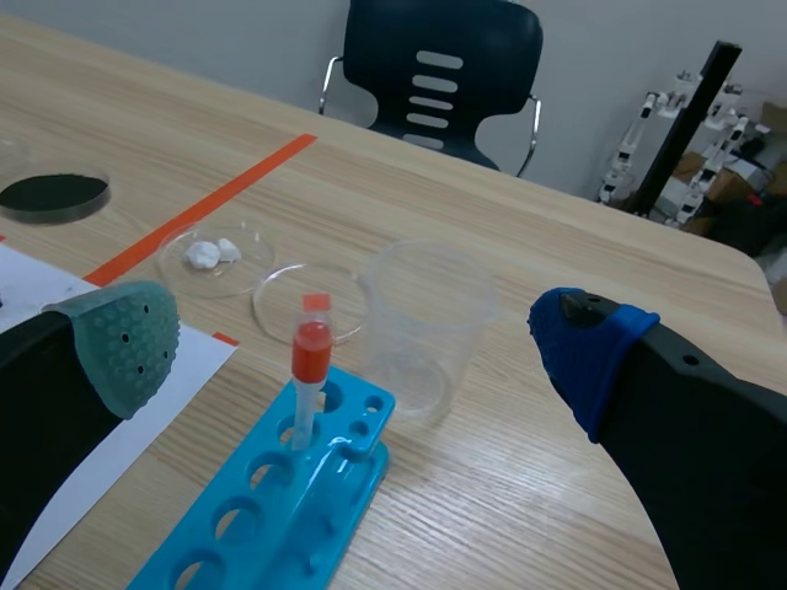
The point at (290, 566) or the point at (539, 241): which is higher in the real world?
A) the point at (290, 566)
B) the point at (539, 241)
A) the point at (290, 566)
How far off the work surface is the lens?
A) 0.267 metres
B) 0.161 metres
A) 0.267 metres
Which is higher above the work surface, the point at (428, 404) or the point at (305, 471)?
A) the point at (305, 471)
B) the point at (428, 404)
A) the point at (305, 471)
